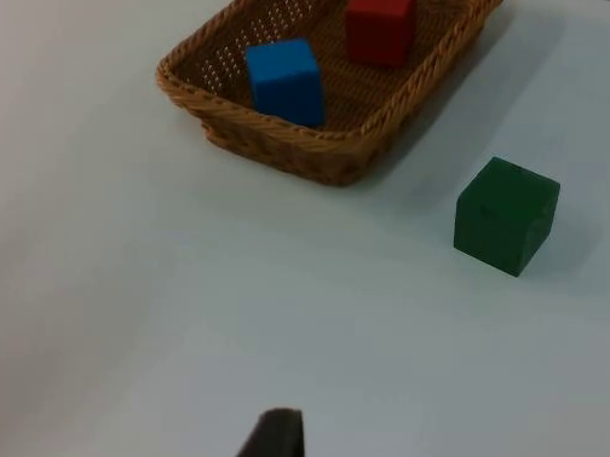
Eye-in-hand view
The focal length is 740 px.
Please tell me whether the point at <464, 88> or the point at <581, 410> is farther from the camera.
point at <464, 88>
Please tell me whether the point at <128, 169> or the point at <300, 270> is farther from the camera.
point at <128, 169>
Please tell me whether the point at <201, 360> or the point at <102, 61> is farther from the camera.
point at <102, 61>
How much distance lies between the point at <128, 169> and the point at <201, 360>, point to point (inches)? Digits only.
7.9
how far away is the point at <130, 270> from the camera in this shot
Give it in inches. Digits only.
20.6
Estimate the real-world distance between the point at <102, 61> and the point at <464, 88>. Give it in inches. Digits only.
13.1
